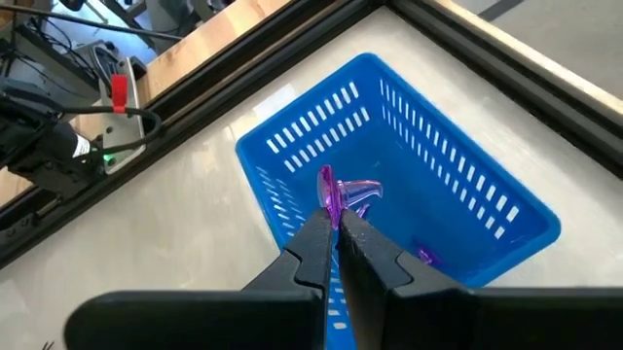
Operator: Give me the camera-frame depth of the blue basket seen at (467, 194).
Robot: The picture puts the blue basket seen at (467, 194) at a depth of 183 millimeters.
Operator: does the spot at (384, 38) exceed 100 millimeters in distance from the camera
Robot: yes
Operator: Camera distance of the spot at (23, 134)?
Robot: The spot at (23, 134) has a depth from the camera of 263 millimeters.
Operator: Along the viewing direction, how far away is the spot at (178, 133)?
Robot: In camera coordinates, the spot at (178, 133) has a depth of 320 millimeters.
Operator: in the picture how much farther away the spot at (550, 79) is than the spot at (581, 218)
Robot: The camera's distance to the spot at (550, 79) is greater than its distance to the spot at (581, 218) by 29 millimeters.
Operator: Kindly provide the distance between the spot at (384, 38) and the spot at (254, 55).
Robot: Measured in 3D, the distance from the spot at (384, 38) to the spot at (254, 55) is 137 millimeters.
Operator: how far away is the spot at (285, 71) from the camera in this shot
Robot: The spot at (285, 71) has a depth from the camera of 322 millimeters.
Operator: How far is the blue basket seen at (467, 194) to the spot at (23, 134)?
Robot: The estimated distance from the spot at (23, 134) to the blue basket seen at (467, 194) is 345 millimeters.
